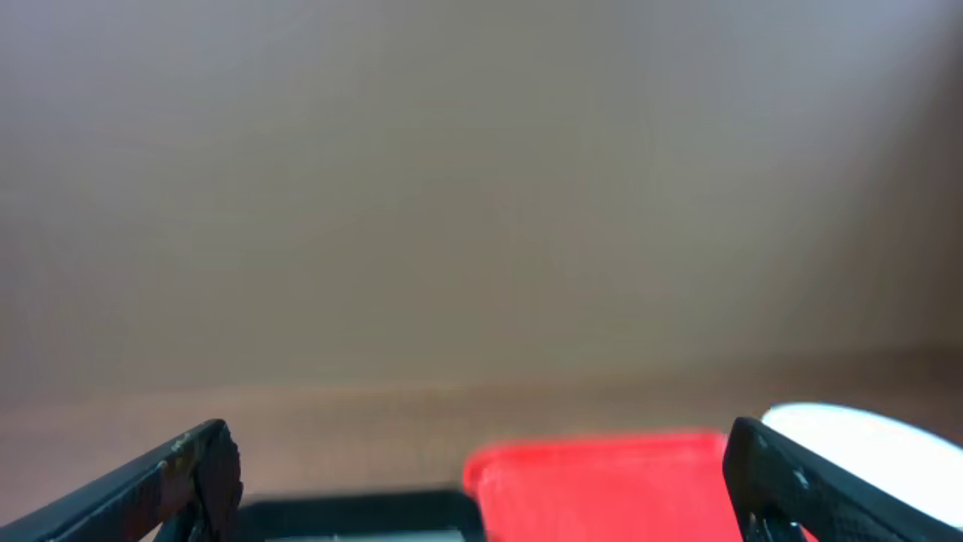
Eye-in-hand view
Still short of the red tray seen at (602, 481) after the jaws advance 0.2 m straight ahead?
[A] Yes
[B] No

A

For the red tray seen at (602, 481), what's the left/right correction for the gripper?
[A] right: 0.11 m
[B] left: 0.11 m

A

Looking through the gripper camera, what's the vertical distance between the gripper's aim line and the red tray seen at (602, 481)?
[A] down: 0.31 m
[B] up: 0.31 m

A

